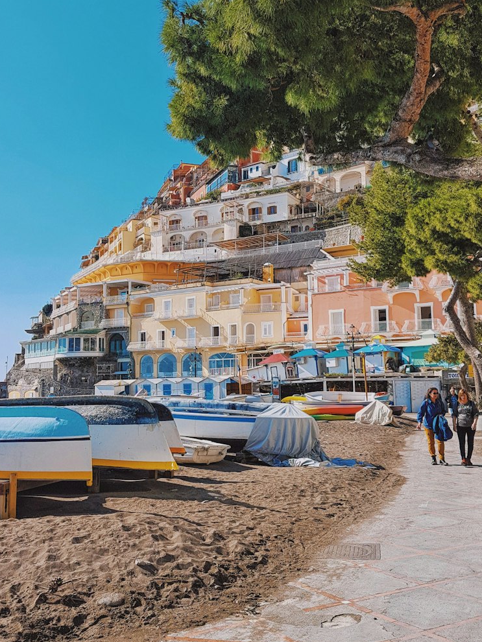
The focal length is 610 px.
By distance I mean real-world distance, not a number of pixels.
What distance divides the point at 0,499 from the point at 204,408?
315 inches

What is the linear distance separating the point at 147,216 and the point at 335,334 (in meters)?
42.2

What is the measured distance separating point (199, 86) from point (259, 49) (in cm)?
173

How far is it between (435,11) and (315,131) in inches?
110

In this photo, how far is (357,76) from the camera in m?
8.75

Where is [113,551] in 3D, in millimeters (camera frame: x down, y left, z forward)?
(1882, 1045, 4952)

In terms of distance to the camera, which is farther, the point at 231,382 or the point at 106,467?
the point at 231,382

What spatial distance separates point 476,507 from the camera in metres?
7.69

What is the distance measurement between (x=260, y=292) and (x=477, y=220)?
104ft

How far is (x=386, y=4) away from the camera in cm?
802

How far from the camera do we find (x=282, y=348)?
42.7 m

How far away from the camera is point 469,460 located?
1202cm

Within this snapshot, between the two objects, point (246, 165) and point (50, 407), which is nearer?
point (50, 407)

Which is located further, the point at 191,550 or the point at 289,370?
the point at 289,370

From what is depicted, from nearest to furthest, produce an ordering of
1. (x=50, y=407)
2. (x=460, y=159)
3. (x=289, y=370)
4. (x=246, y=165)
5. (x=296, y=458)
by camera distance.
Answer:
(x=50, y=407) < (x=460, y=159) < (x=296, y=458) < (x=289, y=370) < (x=246, y=165)

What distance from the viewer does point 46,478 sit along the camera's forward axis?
677 cm

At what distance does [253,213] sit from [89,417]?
58.9 m

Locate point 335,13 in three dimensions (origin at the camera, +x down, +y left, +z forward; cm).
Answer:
(-377, -115, 750)

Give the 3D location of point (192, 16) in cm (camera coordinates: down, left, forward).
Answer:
(-461, 74, 913)

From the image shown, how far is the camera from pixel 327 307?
130 ft

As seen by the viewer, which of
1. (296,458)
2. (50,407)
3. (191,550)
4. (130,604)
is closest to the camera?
(130,604)

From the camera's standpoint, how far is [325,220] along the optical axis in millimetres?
61178

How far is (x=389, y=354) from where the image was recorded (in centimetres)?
3315
